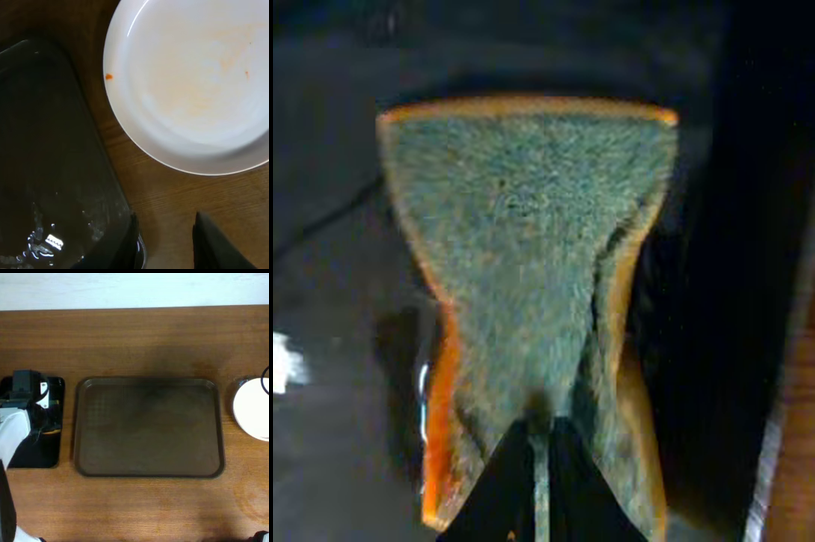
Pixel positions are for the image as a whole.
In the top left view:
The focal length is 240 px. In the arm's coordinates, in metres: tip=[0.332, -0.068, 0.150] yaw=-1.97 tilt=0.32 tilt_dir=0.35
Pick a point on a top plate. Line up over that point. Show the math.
Top plate: pixel (217, 82)
Going straight down, the gripper lands at: (198, 139)
Offset right in the picture ≈ 0.016 m
Offset up in the picture ≈ 0.055 m
Picture right, in the arm's axes = (cos(yaw), sin(yaw)) = (cos(-1.97), sin(-1.97)) = (-0.389, -0.921)
Picture up, in the arm's axes = (-sin(yaw), cos(yaw)) = (0.921, -0.389)
Move = offset right · picture right + offset up · picture up = 0.016 · (-0.389, -0.921) + 0.055 · (0.921, -0.389) = (0.044, -0.036) m
Target = tip + move = (0.332, -0.068) + (0.044, -0.036) = (0.376, -0.104) m
Length of the move = √(0.044² + (-0.036)²) = 0.057 m
Lined up already (within 0.02 m)? 0.057 ≥ 0.02, so no
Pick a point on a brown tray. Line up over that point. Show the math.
Brown tray: pixel (1, 149)
Going straight down, the gripper lands at: (198, 139)
Offset right in the picture ≈ -0.249 m
Offset up in the picture ≈ -0.029 m
Picture right, in the arm's axes = (cos(yaw), sin(yaw)) = (cos(-1.97), sin(-1.97)) = (-0.389, -0.921)
Picture up, in the arm's axes = (-sin(yaw), cos(yaw)) = (0.921, -0.389)
Move = offset right · picture right + offset up · picture up = -0.249 · (-0.389, -0.921) + (-0.029) · (0.921, -0.389) = (0.070, 0.241) m
Target = tip + move = (0.332, -0.068) + (0.070, 0.241) = (0.402, 0.173) m
Length of the move = √(0.070² + 0.241²) = 0.251 m
Lined up already (within 0.02 m)? 0.251 ≥ 0.02, so no
